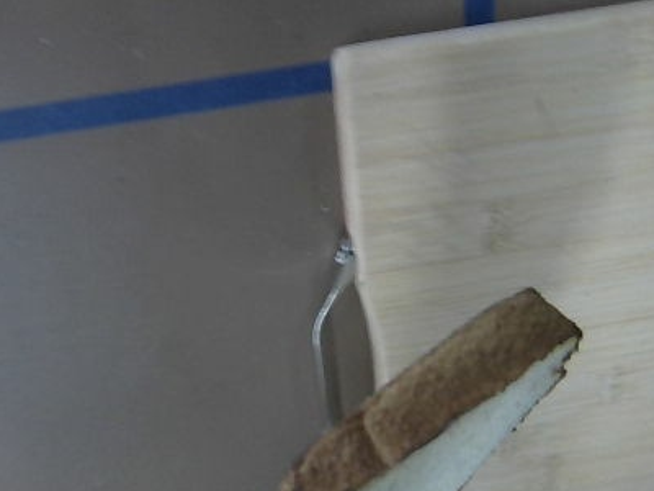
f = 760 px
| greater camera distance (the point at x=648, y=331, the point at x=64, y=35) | the point at x=648, y=331 |
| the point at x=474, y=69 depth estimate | 0.243 meters |
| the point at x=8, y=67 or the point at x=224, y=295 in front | the point at x=8, y=67 |
